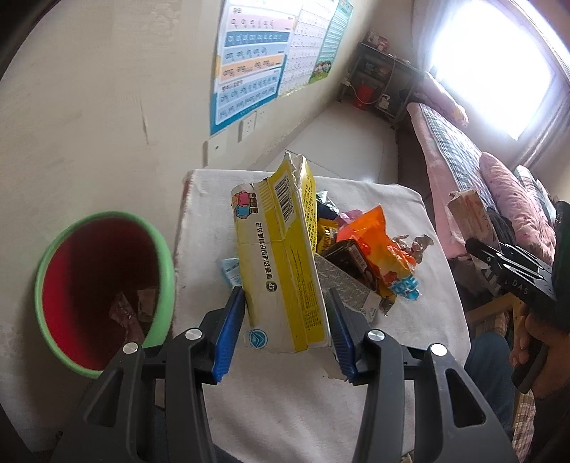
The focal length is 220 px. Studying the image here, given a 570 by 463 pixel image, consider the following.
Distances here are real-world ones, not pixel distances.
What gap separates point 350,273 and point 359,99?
7.498ft

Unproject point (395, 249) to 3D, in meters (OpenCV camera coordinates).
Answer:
(0.136, 0.012, 0.248)

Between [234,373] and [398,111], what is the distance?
8.112 feet

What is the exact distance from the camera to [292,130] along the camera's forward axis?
1.184 metres

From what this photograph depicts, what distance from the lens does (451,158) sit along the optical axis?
2.356ft

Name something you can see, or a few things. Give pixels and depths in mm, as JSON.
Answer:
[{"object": "green-rimmed red bin", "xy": [100, 285], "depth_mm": 317}, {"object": "white cloth", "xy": [410, 321], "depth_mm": 309}, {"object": "orange bag", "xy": [374, 249], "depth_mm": 249}]

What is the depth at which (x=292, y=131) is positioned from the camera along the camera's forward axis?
118.1 centimetres

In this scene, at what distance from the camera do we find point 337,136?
4.722 ft

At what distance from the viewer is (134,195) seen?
36.4 cm

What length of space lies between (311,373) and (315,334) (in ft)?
0.641

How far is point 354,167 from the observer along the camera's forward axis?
1.280 m

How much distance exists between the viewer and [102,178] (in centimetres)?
26.0

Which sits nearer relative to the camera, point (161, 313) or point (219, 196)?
point (161, 313)

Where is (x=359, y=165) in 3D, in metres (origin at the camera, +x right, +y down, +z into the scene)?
(0.477, -0.489, 1.314)

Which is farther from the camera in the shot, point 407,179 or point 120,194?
point 407,179

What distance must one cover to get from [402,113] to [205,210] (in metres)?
2.311

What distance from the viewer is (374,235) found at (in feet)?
0.805

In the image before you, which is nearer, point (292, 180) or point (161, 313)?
point (292, 180)
